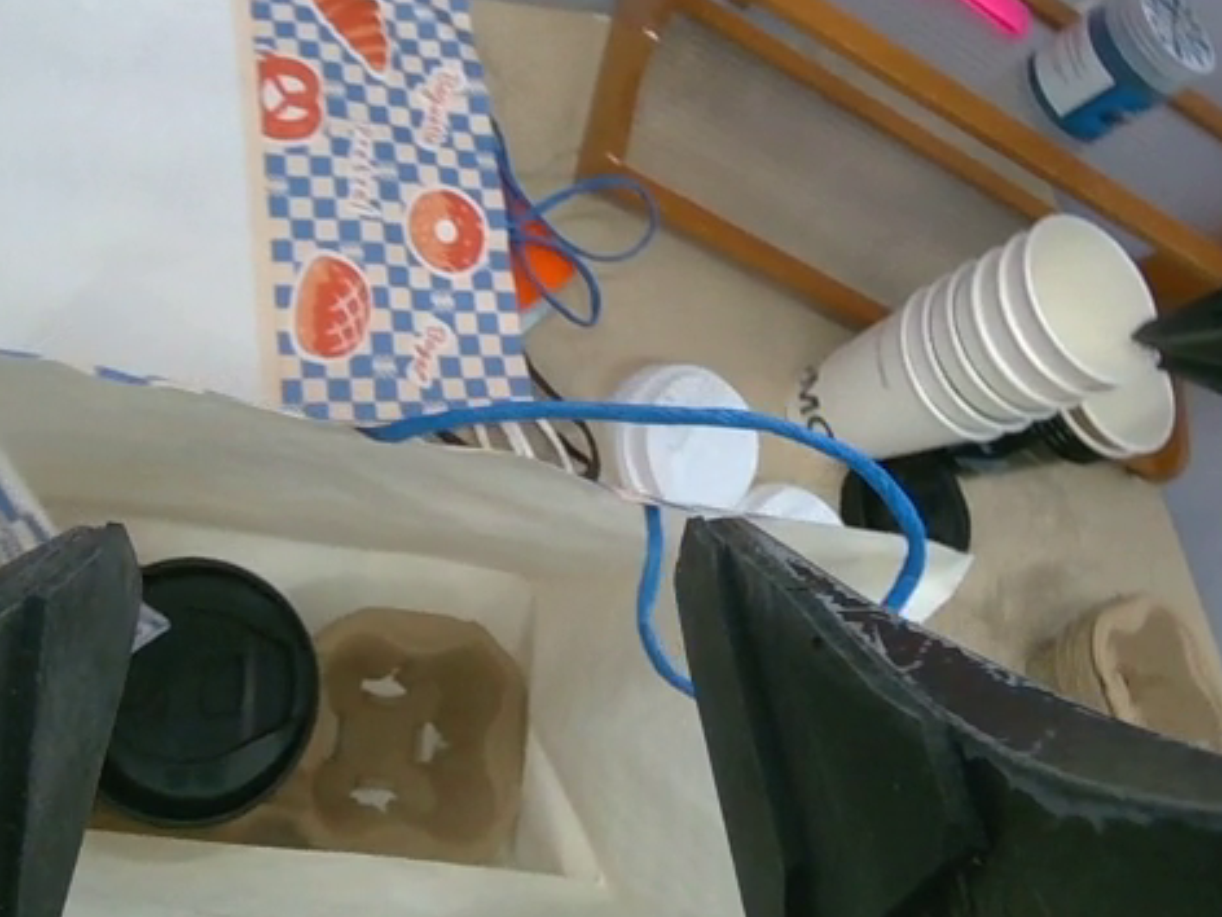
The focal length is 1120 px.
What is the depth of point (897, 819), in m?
0.081
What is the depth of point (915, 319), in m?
0.586
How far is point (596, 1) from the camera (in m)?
0.745
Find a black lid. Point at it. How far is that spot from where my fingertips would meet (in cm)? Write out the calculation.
Where the fingertips would meet: at (411, 543), depth ≈ 14.8 cm
Black lid: at (221, 682), depth ≈ 37.7 cm
Ahead = object depth − fingertip depth = 37.7 − 14.8 = 22.9 cm
Right of the fingertips ≈ -7.7 cm
Down from the fingertips ≈ 8.6 cm
Distance = √(ahead² + right² + down²) = √(22.9² + (-7.7)² + 8.6²) = 25.6 cm
